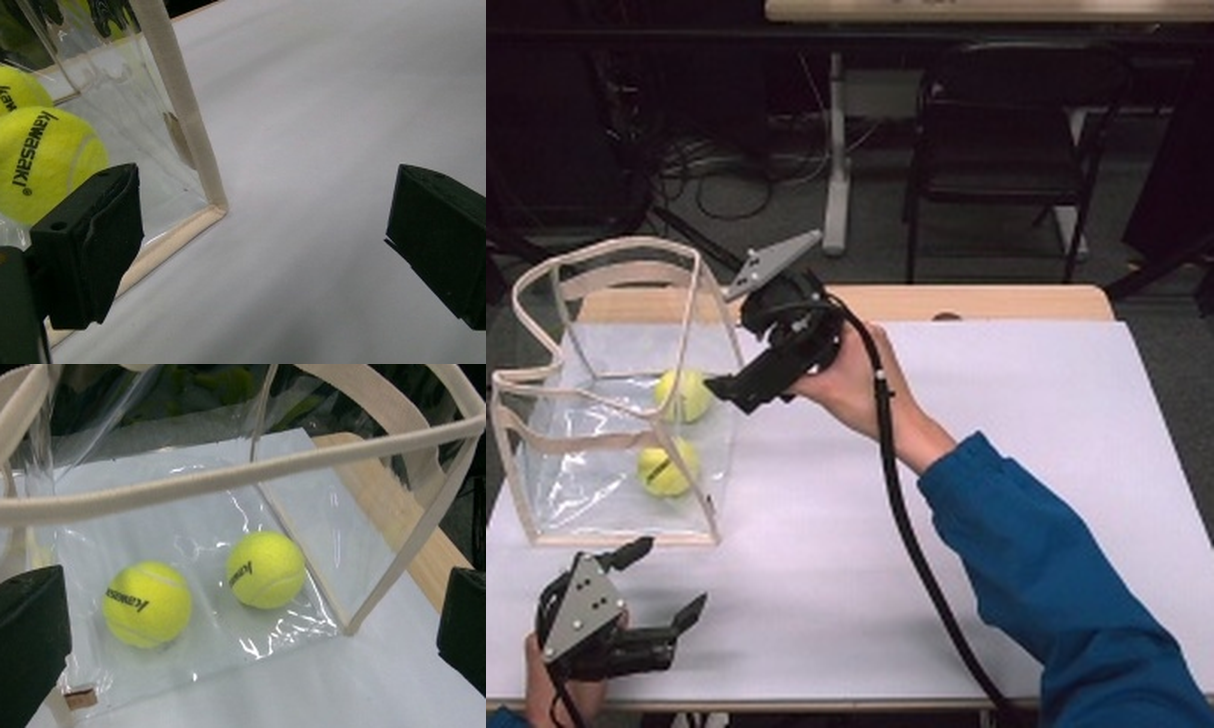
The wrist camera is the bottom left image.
[INFO] closer: the spot at pixel column 198, row 542 or the balls at column 149, row 604: The balls at column 149, row 604.
[INFO] depth reading for the spot at pixel column 297, row 609: 0.350 meters.
[INFO] the spot at pixel column 291, row 698 distance to camera: 0.302 meters.
